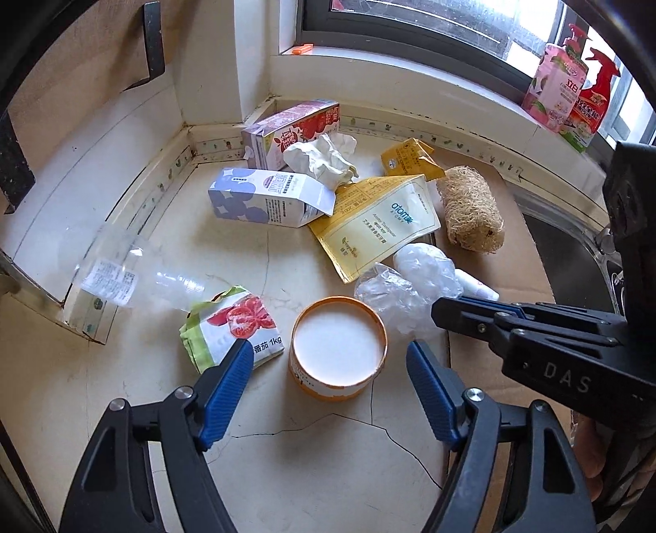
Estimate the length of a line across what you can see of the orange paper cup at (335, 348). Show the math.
Physical size ≈ 5.0 cm
Edge pixels: (290, 342), (386, 355)
Size in the image = √((386 - 290)² + (355 - 342)²) = 97 px
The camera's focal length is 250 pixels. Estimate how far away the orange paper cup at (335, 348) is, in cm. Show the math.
Depth = focal length · physical size / size in the image = 250 · 5.0 / 97 = 12.9 cm
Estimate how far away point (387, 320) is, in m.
0.158
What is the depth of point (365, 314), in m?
0.136
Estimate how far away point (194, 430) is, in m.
0.061
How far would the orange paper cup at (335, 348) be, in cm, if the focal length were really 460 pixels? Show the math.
Depth = focal length · physical size / size in the image = 460 · 5.0 / 97 = 23.7 cm
